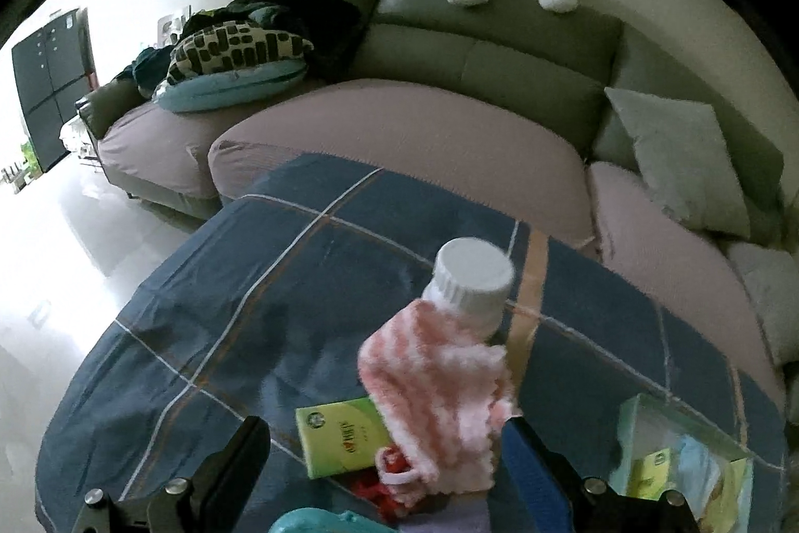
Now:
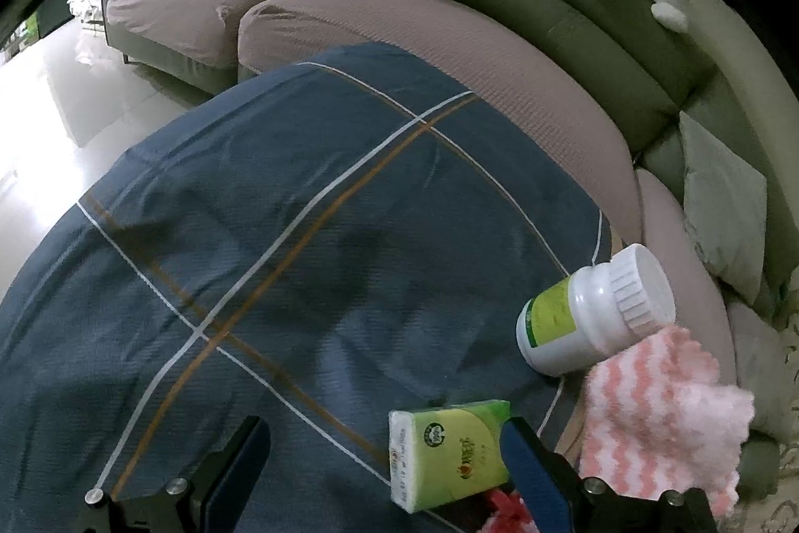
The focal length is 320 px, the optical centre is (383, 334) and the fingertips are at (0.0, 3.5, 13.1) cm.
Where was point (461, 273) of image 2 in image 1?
[352, 316]
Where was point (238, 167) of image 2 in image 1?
[202, 286]
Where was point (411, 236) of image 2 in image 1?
[311, 302]
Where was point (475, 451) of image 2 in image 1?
[355, 430]
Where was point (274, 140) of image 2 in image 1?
[221, 263]
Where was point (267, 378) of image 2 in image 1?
[228, 404]
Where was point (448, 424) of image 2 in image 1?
[327, 412]
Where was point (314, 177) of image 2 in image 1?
[246, 281]
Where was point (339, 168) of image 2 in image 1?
[262, 271]
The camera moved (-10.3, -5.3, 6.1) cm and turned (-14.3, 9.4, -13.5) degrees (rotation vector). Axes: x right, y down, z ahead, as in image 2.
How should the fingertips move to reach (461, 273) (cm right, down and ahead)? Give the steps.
In image 1: (352, 316)
Lens distortion: small
Without the rotation = (352, 316) rotated by (14.3, -9.4, 13.5) degrees = (310, 218)
Parallax in x = 310 - 461 = -151 px
Pixels from centre = 310 - 383 = -73 px
Depth = (focal length * move right - pixels from centre * move ahead) / parallax = (320 * (-10.3) - (-73) * 6.1) / (-151) = (-3296 - (-445.3)) / (-151) = -2850.7 / (-151) = 18.9 cm
Right of the camera: about 4.8 cm
Down from the camera: about -3.8 cm
From the fingertips = (right, down, depth) - fingertips = (4.8, -3.8, 18.9) - (0.0, 3.5, 13.1) = (4.8, -7.3, 5.8) cm
Between the fingers? no
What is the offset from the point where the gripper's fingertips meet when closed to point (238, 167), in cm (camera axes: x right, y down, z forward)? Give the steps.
In image 1: (202, 286)
Lens distortion: too large to triangulate
Depth by eye: about 14.7 cm
Right of the camera: about -8.0 cm
Down from the camera: about -9.3 cm
From the fingertips = (right, down, depth) - fingertips = (-8.0, -9.3, 14.7) - (0.0, 3.5, 13.1) = (-8.0, -12.8, 1.6) cm
Between the fingers? no
